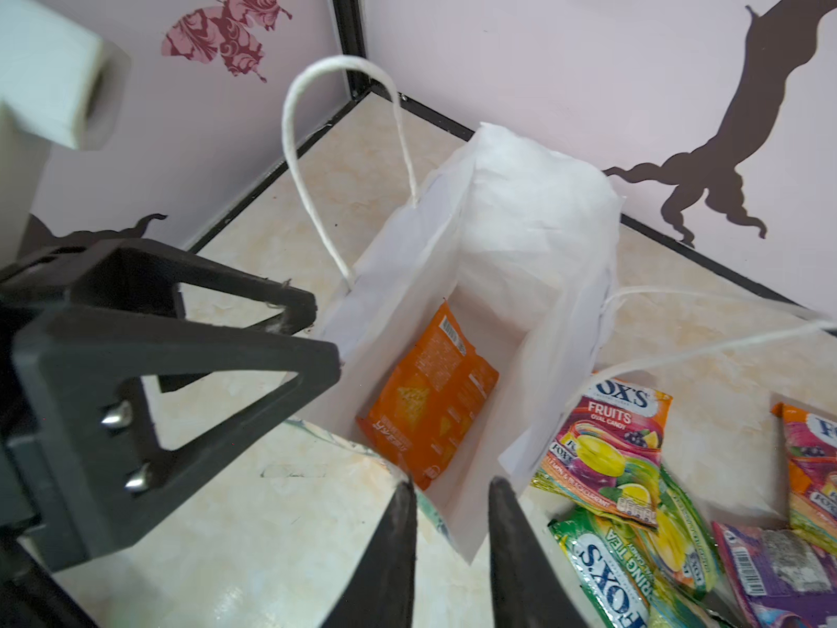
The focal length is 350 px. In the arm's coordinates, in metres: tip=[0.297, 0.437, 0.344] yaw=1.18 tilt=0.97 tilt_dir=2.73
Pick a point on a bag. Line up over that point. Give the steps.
Bag: at (501, 240)
Going straight down, the gripper lands at: (437, 503)
Offset right in the picture ≈ 0.055 m
Offset up in the picture ≈ 0.196 m
Picture right, in the arm's axes = (cos(yaw), sin(yaw)) = (cos(1.18), sin(1.18)) = (0.381, 0.925)
Picture up, in the arm's axes = (-sin(yaw), cos(yaw)) = (-0.925, 0.381)
Move = offset right × picture right + offset up × picture up = 0.055 × (0.381, 0.925) + 0.196 × (-0.925, 0.381) = (-0.160, 0.126) m
Goal = tip + move = (0.297, 0.437) + (-0.160, 0.126) = (0.137, 0.563) m
Distance to move = √((-0.160)² + 0.126²) = 0.204 m
Lined up to begin with (within 0.02 m)? 0.204 ≥ 0.02, so no
